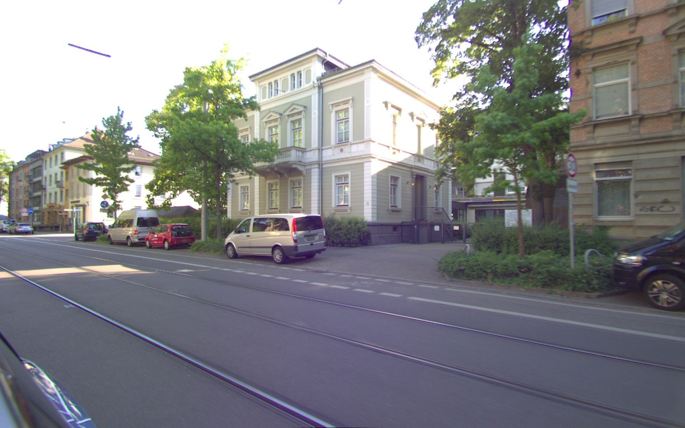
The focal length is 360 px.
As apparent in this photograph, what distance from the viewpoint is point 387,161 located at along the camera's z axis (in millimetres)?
20588

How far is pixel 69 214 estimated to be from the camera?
52482mm

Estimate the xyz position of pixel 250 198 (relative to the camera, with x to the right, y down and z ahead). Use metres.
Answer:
(-6.37, -1.00, 26.20)

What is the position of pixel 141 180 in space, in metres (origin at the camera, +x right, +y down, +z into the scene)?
(-28.36, -4.54, 51.60)

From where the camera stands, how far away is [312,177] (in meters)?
21.8

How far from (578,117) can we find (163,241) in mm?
20339

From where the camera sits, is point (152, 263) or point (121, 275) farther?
point (152, 263)

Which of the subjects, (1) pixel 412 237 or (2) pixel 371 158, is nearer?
(2) pixel 371 158

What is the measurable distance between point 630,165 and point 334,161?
1350 cm

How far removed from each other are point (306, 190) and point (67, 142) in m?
60.8

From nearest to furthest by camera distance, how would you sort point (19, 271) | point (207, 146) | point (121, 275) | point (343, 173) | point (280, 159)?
point (121, 275) < point (19, 271) < point (207, 146) < point (343, 173) < point (280, 159)

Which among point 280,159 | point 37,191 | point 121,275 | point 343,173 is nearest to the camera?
point 121,275

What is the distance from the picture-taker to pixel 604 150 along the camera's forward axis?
1281cm

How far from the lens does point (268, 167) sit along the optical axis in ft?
75.2

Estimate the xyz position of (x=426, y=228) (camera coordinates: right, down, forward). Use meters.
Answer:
(5.58, 0.96, 22.27)

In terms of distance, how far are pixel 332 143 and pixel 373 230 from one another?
18.9 ft

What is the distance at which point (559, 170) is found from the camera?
895 centimetres

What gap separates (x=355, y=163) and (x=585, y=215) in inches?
435

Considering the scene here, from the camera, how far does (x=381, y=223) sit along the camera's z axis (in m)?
20.0

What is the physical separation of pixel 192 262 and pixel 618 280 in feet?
44.6

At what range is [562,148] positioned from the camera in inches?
874

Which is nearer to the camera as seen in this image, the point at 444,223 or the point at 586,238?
the point at 586,238

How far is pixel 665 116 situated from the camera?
38.7 ft
